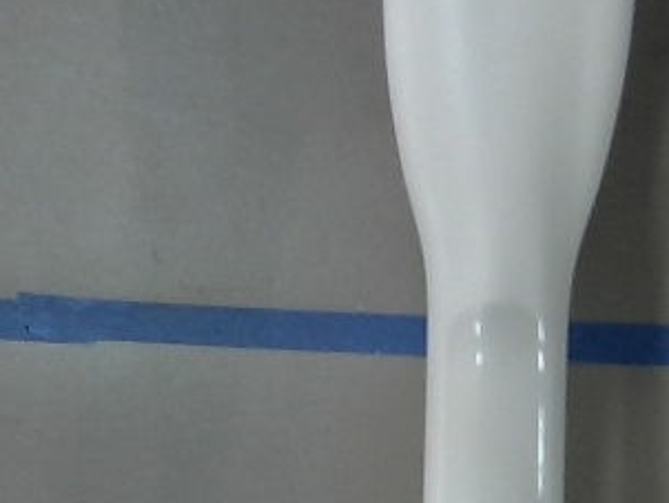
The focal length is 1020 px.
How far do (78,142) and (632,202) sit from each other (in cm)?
11.7

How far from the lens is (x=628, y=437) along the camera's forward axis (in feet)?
0.753

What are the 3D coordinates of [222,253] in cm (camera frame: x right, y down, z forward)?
(-2.4, 0.1, 22.5)

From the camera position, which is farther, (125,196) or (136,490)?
(136,490)

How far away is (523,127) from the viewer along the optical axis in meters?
0.156

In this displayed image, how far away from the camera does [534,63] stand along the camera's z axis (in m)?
0.153

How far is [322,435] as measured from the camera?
0.775ft

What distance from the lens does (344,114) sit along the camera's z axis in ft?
0.699

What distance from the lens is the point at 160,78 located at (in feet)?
0.704

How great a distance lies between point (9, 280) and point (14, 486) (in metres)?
0.053

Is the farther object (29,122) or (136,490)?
(136,490)

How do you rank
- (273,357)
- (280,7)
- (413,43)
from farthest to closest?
(273,357) → (280,7) → (413,43)

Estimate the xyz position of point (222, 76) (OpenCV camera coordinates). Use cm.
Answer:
(-2.3, -3.6, 21.3)

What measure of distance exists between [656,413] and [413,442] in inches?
2.20

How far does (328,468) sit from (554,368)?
0.086m

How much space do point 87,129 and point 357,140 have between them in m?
0.057

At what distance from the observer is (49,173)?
223 mm

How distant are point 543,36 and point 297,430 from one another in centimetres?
11.9

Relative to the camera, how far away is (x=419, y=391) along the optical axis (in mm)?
231

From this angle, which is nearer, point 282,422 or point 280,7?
point 280,7

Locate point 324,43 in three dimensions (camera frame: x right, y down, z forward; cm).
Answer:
(-0.2, -4.2, 20.9)

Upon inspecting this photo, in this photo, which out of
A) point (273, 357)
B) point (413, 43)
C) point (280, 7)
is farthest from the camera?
point (273, 357)

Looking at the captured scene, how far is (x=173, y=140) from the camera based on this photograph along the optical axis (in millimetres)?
218
